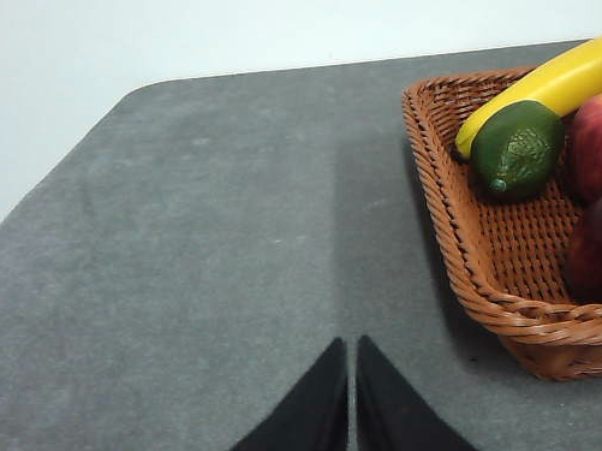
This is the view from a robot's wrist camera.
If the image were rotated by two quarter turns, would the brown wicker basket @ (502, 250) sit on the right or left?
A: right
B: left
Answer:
B
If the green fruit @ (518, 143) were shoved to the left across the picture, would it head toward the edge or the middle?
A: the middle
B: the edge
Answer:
A
